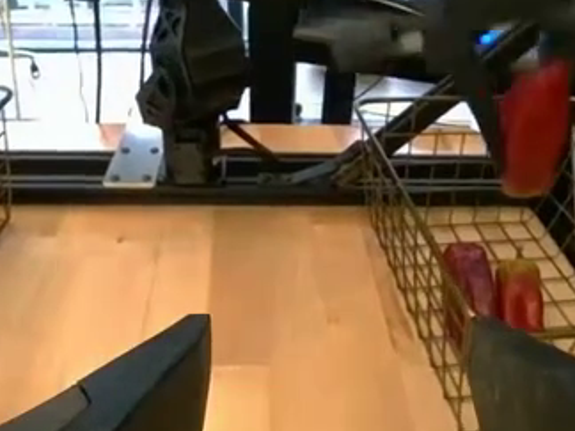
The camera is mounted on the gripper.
Which way is the pepper near <519, 272>, left or right of the gripper jaws? Answer: Right, no doubt.
How far past the fingertips, in the pointing direction, is the pepper near <519, 272> in m? Answer: Still 0.319 m.
